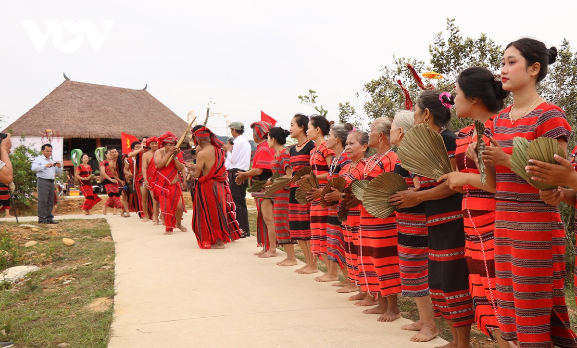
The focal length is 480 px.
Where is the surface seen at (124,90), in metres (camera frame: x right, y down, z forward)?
(-9.80, -4.97, 28.92)

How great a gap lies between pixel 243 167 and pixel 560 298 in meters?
6.86

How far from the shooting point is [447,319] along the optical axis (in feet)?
9.84

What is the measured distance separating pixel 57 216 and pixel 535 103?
1447 centimetres

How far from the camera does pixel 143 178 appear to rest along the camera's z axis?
11219 millimetres

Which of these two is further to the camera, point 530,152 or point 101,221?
point 101,221

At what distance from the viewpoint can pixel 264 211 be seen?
661cm

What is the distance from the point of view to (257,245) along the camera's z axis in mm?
7652

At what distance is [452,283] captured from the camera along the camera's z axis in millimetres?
2871

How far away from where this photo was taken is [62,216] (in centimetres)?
1423

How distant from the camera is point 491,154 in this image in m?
2.24

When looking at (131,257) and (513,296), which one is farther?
(131,257)

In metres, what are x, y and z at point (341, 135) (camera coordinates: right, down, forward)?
(0.54, -0.40, 4.93)

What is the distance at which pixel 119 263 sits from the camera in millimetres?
6355

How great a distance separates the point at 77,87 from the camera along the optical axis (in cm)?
2648

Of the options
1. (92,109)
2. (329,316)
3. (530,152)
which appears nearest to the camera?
(530,152)

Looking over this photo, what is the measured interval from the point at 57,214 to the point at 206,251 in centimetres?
1051

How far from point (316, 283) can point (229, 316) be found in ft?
4.77

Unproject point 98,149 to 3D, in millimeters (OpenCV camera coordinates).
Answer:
(-7787, -1007, 19891)

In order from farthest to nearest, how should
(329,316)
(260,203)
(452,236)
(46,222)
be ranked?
(46,222), (260,203), (329,316), (452,236)

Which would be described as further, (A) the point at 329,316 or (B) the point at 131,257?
(B) the point at 131,257

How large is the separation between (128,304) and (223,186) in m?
3.55

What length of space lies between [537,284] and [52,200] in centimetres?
1139
